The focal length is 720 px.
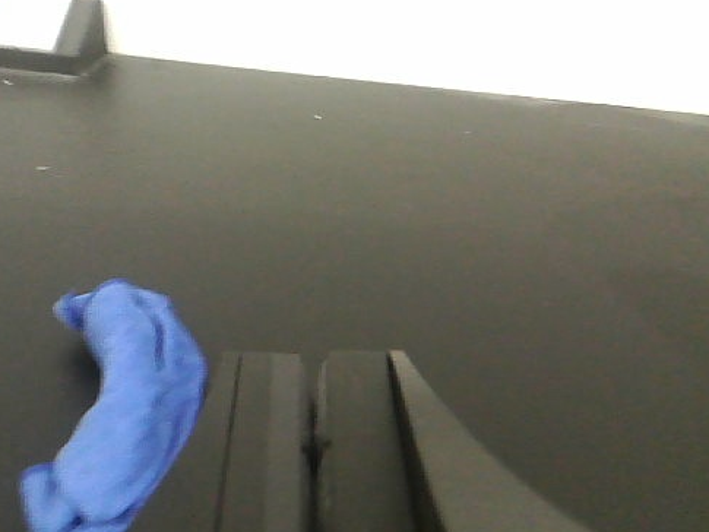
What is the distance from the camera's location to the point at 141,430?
0.345 m

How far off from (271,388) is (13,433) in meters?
0.336

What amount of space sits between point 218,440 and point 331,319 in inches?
15.57

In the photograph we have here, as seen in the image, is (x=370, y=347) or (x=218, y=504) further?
(x=370, y=347)

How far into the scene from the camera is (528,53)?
832 millimetres

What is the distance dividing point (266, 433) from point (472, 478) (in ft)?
0.085

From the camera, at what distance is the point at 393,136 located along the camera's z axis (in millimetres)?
740

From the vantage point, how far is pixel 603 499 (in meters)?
0.391

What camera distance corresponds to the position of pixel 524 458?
408 millimetres

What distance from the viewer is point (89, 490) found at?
1.080 feet

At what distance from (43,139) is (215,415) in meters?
0.644

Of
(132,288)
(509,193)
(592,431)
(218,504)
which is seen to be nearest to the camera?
(218,504)

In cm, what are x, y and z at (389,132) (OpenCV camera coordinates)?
(3.6, -13.8, 74.5)

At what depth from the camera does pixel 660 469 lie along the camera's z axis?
41.1 centimetres

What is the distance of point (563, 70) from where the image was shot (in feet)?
2.759

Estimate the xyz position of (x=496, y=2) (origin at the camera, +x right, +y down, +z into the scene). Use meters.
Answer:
(0.156, -0.292, 0.800)

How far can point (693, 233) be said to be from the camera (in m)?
0.636

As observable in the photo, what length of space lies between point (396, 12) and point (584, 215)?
33.5cm

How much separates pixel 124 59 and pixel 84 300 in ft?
1.723

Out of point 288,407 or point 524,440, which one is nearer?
point 288,407

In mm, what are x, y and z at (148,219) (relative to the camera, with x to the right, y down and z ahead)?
(-163, -36, 566)

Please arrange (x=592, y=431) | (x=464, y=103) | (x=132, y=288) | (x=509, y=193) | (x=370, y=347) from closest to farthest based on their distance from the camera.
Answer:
(x=132, y=288)
(x=592, y=431)
(x=370, y=347)
(x=509, y=193)
(x=464, y=103)
